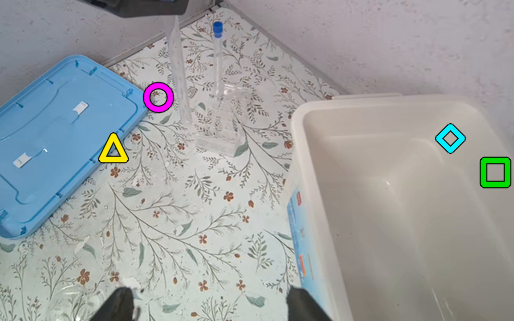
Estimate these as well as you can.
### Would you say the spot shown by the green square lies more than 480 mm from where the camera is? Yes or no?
No

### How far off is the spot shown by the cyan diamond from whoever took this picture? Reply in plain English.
I'd estimate 396 mm.

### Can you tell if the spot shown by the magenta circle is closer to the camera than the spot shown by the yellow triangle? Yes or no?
No

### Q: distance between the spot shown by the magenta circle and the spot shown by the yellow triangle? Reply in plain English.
Roughly 141 mm in a straight line.

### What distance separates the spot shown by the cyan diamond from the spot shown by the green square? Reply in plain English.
About 63 mm, straight-line.

